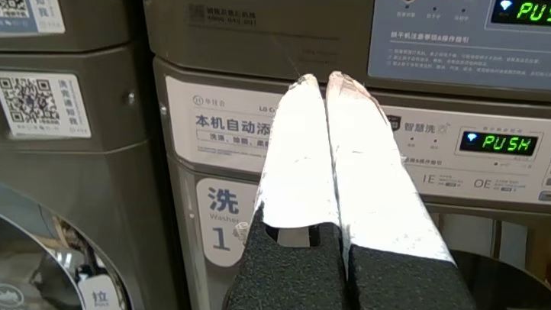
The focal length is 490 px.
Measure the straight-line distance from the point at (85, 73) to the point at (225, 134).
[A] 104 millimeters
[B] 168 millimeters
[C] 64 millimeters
B
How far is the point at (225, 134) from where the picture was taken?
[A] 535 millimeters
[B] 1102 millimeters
A
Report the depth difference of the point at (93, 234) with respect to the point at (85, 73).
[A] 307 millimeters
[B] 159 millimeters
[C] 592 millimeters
B
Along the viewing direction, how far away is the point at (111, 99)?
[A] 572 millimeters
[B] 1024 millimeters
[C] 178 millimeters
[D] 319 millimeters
A
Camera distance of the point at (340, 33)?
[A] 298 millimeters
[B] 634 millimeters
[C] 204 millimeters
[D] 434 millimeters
D
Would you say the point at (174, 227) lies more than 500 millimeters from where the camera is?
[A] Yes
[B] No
A
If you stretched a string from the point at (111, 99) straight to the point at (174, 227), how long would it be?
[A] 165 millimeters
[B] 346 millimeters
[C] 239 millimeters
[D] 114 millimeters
C
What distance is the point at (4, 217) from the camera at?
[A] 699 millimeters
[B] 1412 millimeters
A
